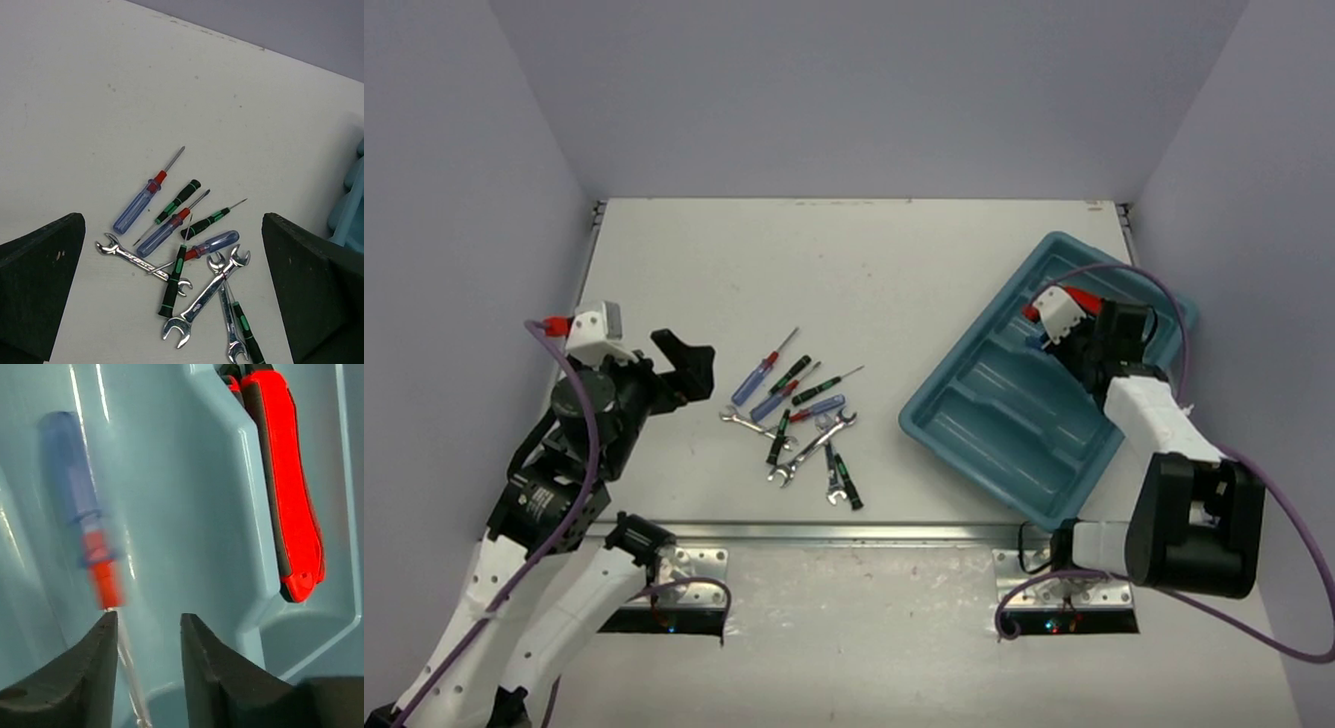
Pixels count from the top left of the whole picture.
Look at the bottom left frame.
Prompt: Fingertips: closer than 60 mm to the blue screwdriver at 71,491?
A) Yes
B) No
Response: B

